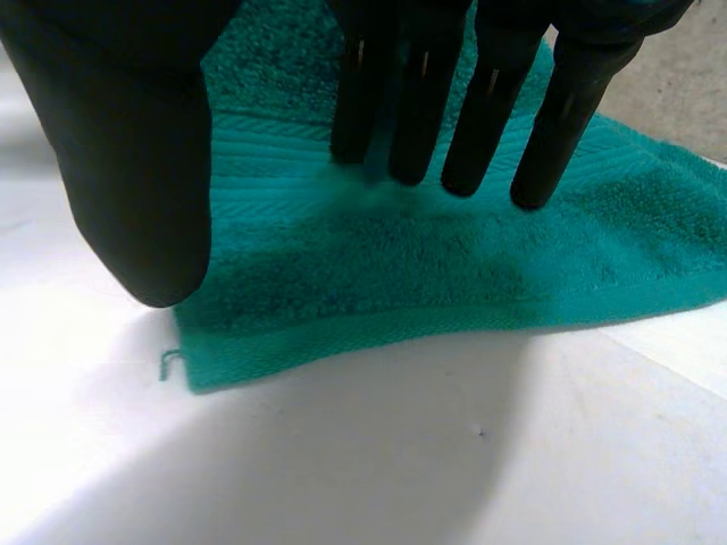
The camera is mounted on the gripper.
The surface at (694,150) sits 56 centimetres from the camera.
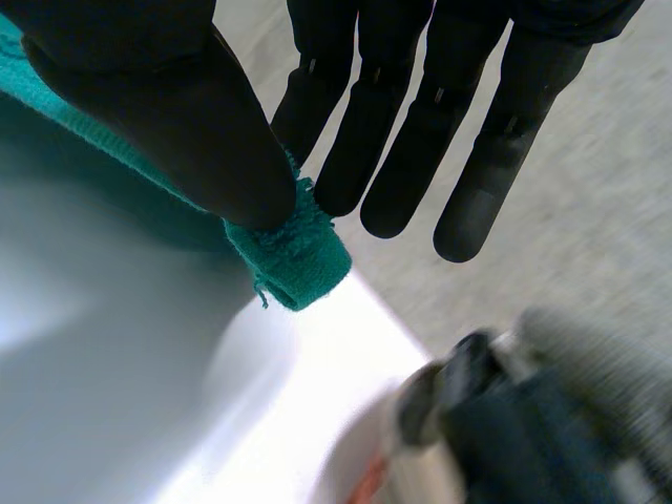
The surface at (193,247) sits 32 centimetres from the camera.
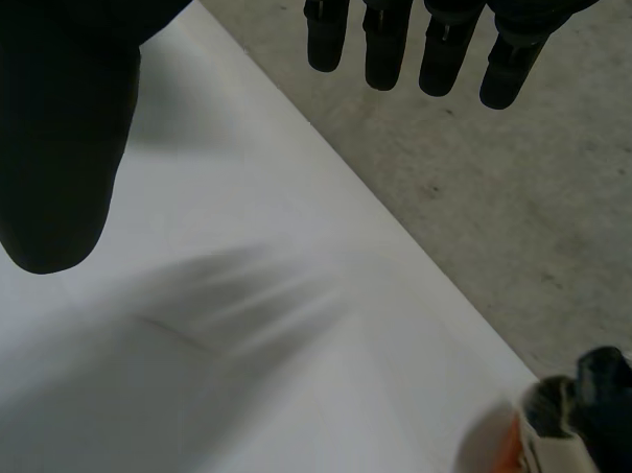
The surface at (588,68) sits 53 centimetres from the camera.
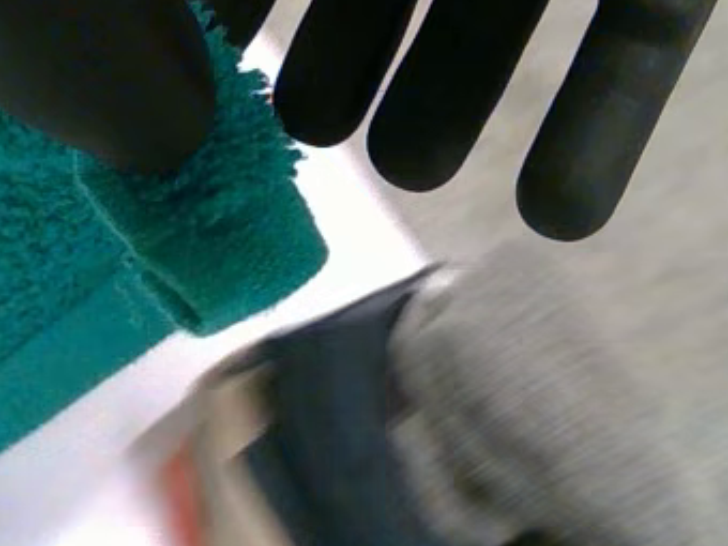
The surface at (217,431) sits 34 centimetres from the camera.
